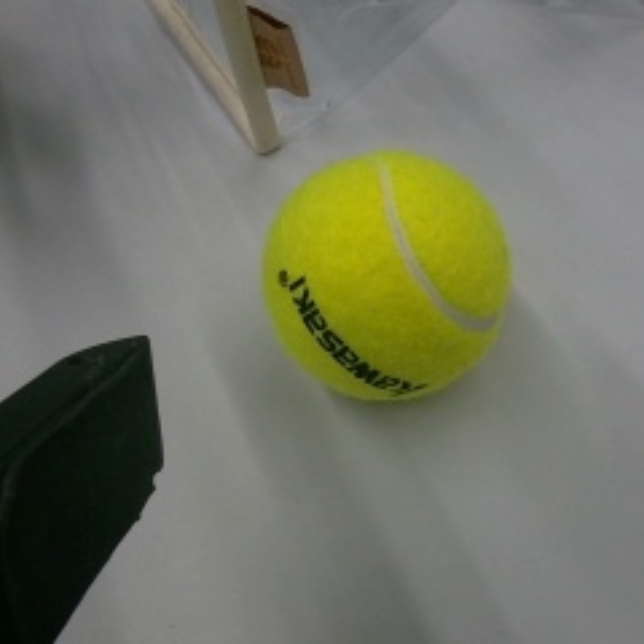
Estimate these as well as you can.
Q1. What depth would a depth sensor at the camera report for the tennis ball, in millimeters?
A1. 129 millimeters

Q2. Can you estimate how wide the tennis ball actually is, in millimeters?
A2. 60 millimeters

